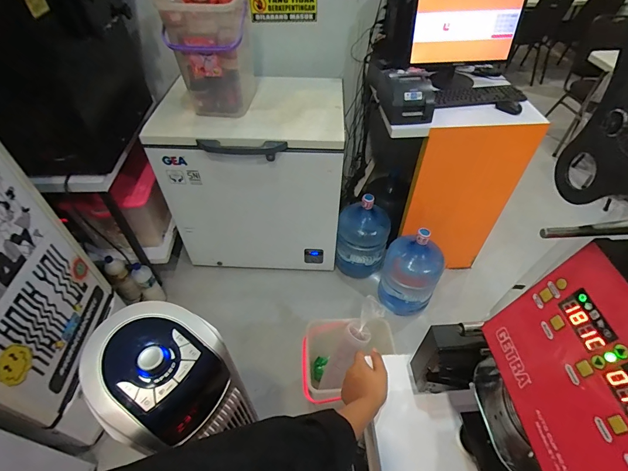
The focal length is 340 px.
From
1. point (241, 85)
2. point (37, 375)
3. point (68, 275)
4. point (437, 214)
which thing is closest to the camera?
point (37, 375)

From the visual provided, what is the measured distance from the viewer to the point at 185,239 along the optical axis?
1.803 m

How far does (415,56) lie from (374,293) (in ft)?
3.732

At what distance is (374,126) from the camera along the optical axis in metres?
1.946

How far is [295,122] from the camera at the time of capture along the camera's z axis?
1371mm

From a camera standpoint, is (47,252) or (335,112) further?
(335,112)

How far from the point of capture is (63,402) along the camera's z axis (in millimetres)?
1170

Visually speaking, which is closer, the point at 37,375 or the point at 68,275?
the point at 37,375

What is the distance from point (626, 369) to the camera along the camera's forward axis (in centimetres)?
27.3

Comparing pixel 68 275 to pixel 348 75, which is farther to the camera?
pixel 348 75

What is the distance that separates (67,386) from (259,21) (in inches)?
68.41

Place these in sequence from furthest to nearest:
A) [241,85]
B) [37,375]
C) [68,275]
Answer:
[241,85] > [68,275] > [37,375]

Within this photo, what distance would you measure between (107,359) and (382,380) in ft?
1.434

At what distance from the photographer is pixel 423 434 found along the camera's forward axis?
578mm

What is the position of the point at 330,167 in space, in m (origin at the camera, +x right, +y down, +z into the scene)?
(0.067, -0.283, 1.408)

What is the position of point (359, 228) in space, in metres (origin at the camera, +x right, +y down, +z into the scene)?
(0.232, -0.037, 1.733)

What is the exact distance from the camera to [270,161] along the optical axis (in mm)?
1402

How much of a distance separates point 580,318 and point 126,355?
50.9 cm

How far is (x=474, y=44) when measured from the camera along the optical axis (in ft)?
4.674

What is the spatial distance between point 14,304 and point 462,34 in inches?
72.94

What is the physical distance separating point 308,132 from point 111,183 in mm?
862

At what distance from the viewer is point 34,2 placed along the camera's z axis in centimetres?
93.1

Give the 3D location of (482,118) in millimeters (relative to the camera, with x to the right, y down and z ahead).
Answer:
(650, -453, 1309)
